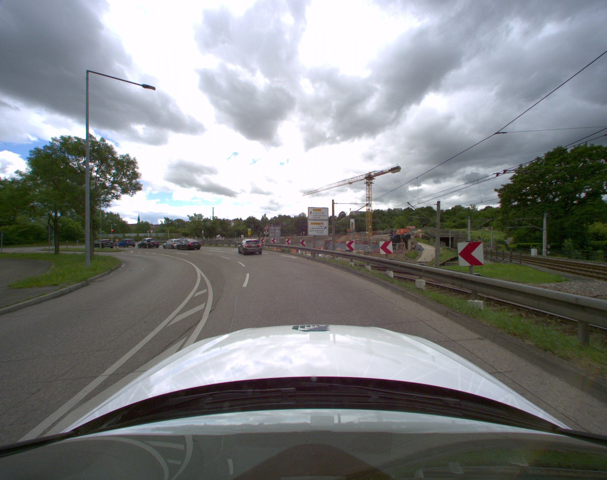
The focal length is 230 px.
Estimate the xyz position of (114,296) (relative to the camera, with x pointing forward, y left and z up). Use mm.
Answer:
(6855, 5830, -1710)

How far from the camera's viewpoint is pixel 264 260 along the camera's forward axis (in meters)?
16.3

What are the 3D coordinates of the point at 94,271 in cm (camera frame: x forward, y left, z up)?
(1085, 1016, -157)

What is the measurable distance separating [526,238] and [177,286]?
91.9 m

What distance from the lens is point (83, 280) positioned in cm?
916

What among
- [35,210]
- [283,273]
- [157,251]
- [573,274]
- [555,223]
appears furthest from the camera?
[555,223]

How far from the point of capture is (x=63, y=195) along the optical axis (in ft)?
58.8

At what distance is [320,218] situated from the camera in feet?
61.7

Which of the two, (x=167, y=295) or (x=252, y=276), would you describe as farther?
(x=252, y=276)

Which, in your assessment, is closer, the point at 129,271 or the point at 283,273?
the point at 283,273

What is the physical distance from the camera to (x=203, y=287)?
25.3 feet

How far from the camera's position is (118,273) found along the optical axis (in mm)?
12041

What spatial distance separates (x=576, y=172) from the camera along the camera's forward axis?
38.4 metres

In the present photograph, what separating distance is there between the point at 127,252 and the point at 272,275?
32161 mm

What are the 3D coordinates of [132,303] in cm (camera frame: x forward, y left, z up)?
(599, 463, -168)

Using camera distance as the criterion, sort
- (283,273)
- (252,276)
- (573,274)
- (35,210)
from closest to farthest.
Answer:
(252,276), (283,273), (573,274), (35,210)

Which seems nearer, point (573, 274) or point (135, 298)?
point (135, 298)

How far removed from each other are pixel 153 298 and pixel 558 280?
763 inches

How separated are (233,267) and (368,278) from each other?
25.8 ft

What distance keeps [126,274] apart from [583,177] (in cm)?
6338

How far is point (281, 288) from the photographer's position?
705 centimetres

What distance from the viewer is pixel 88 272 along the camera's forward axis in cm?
1059

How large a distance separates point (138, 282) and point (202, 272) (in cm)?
257
